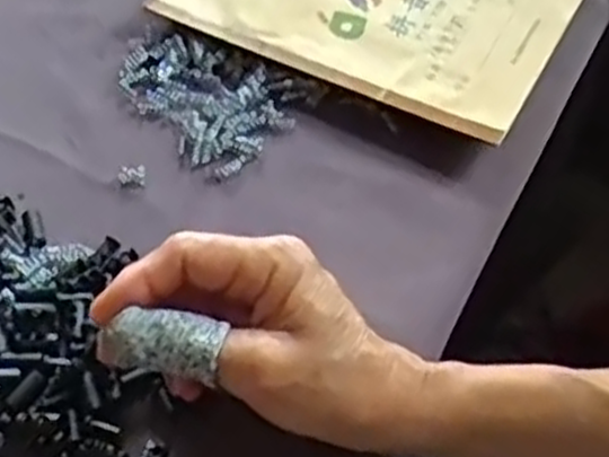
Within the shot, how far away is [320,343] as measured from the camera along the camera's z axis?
0.316 m

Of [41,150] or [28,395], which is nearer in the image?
[28,395]

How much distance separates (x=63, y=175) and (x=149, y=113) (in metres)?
0.055

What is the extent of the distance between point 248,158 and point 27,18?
16.5 centimetres

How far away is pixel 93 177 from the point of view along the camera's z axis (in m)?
0.446

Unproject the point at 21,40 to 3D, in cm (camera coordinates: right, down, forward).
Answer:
(-15.8, -10.5, 49.8)

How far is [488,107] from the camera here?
44.7 cm

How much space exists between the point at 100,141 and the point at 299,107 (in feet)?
0.340

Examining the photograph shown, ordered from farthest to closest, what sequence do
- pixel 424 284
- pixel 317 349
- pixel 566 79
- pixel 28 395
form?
pixel 566 79 → pixel 424 284 → pixel 28 395 → pixel 317 349

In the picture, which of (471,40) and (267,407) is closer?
(267,407)

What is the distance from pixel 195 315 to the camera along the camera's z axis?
323 millimetres

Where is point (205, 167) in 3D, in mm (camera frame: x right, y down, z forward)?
(-49, -30, 445)

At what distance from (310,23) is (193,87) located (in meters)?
0.073

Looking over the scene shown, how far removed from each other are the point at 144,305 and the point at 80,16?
24.2cm

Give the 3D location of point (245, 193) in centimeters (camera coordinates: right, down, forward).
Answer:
(-2.9, -1.7, 43.8)

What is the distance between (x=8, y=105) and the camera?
47.4cm

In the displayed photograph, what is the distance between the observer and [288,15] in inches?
19.08

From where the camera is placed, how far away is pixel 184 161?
0.448m

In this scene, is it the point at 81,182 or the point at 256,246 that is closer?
the point at 256,246

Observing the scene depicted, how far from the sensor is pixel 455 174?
0.442 meters

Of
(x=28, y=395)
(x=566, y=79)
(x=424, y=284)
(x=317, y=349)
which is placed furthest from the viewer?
(x=566, y=79)

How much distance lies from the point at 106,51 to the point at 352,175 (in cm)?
15.6

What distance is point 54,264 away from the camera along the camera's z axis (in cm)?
41.1
